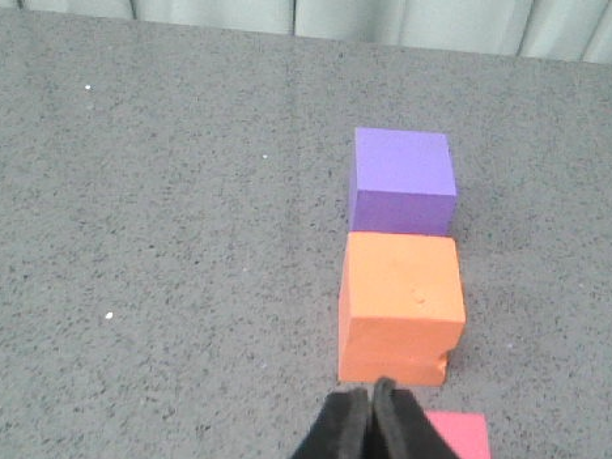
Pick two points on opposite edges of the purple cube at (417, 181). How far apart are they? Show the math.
Physical size ≈ 6.4 cm
Endpoints: (350, 178), (455, 184)
Size in pixels = √((455 - 350)² + (184 - 178)²) = 105 px
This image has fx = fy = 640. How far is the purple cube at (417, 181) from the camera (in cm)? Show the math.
Distance from the camera = focal length · physical size / size in pixels = 640 · 6.4 / 105 = 39.0 cm
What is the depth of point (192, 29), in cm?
58.5
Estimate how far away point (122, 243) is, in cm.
41.2
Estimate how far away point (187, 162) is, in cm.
46.8
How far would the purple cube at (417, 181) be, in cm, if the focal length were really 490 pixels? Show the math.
Distance from the camera = focal length · physical size / size in pixels = 490 · 6.4 / 105 = 29.9 cm
